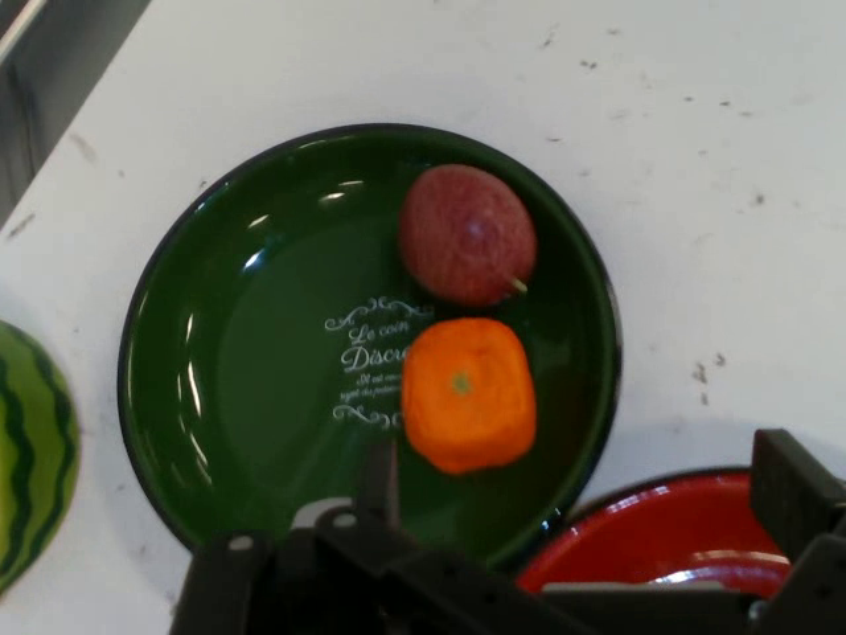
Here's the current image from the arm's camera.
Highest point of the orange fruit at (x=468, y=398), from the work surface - 0.049 m
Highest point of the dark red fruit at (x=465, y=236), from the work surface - 0.058 m
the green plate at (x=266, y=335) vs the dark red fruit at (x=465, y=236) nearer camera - The dark red fruit
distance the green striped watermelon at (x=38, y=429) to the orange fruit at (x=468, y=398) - 0.195 m
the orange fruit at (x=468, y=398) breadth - 0.054 m
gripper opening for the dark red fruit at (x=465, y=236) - 0.060 m
